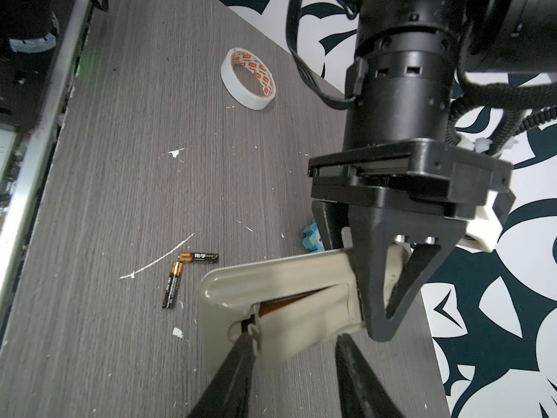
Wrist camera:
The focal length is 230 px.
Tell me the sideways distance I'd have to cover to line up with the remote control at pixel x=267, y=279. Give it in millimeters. Left: 13 mm
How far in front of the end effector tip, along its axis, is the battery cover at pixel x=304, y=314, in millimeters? Approx. 24 mm
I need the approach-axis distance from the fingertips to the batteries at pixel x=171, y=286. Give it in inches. Approx. 4.8 in
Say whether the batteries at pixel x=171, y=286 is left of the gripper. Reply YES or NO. YES
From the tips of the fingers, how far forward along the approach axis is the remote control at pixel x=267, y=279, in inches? Approx. 1.1 in
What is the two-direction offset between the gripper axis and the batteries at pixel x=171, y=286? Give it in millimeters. Left: 125 mm / down: 84 mm
